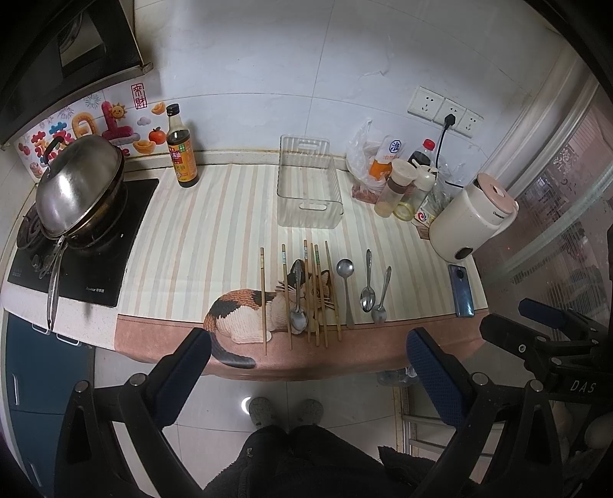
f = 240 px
Prompt: please estimate depth for the surface at (218, 406)
(in cm) No need to be exact.
Response: 96 centimeters

Prompt: how much further is the surface at (135, 170) than the surface at (114, 307) from the cam
(in cm) No need to be exact.
Response: 20 centimeters

Prompt: Is the surface at (174, 304) in excess of 80 centimeters from the lens? Reply YES or NO.
Response: NO

Prompt: distance camera the surface at (500, 209)
(in cm) No need to be exact.
Response: 39 centimeters

Prompt: Estimate the camera's range to the surface at (146, 331). (in cm) No need to be exact.
Response: 39 centimeters

Prompt: I want to know how far the surface at (327, 396) is from the camera. (in cm) No need to be exact.
Response: 108 centimeters

Prompt: In three-dimensional space, how far apart are the surface at (327, 396) and the surface at (114, 307), in cm? No need to be exact.
Response: 106 centimeters

